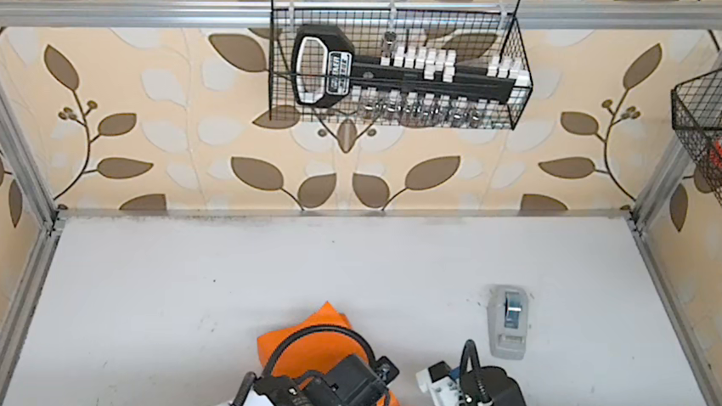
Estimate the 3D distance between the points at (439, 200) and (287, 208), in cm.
30.3
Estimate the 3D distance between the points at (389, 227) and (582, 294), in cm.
37.1
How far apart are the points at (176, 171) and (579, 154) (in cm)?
74.9
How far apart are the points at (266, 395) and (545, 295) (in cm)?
67.9
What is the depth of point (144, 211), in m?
1.253
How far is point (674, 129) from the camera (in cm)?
90.7
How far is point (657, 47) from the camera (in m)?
0.989
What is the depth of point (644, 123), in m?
1.097
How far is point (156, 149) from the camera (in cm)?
114.5
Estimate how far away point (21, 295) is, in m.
1.168
